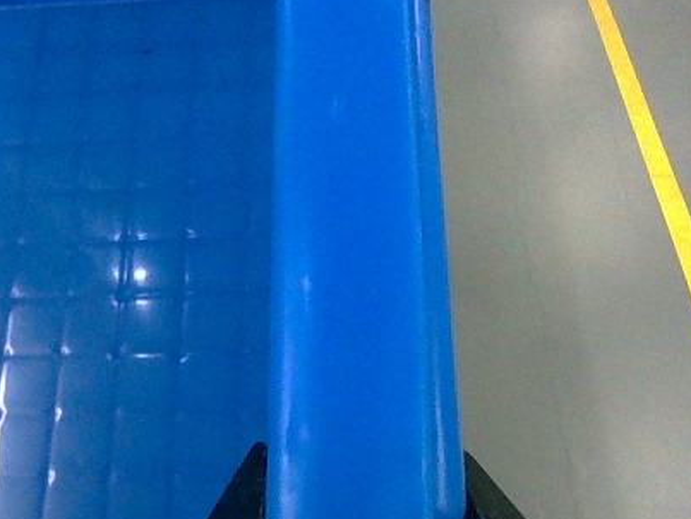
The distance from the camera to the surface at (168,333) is 229 millimetres.
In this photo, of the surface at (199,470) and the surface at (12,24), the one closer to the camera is the surface at (199,470).
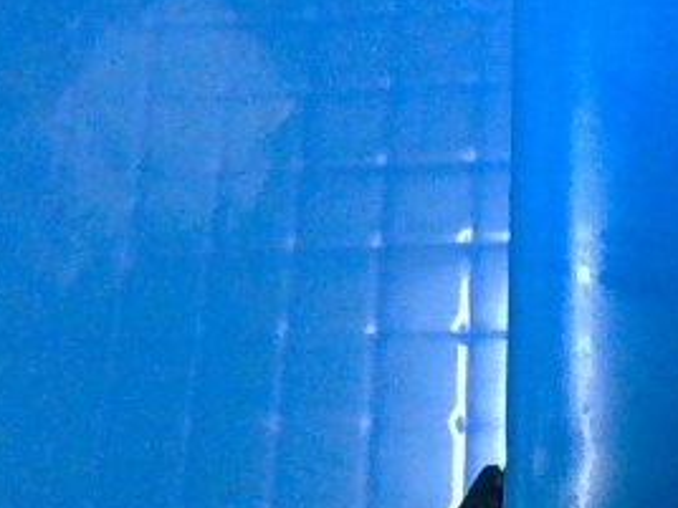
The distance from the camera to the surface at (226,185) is 261 millimetres.
